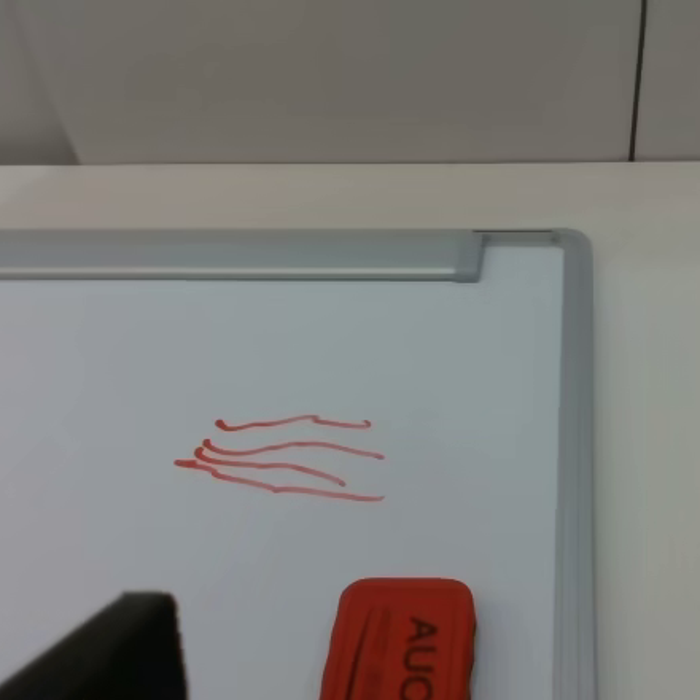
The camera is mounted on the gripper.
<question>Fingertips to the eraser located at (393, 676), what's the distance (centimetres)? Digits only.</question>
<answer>28.2</answer>
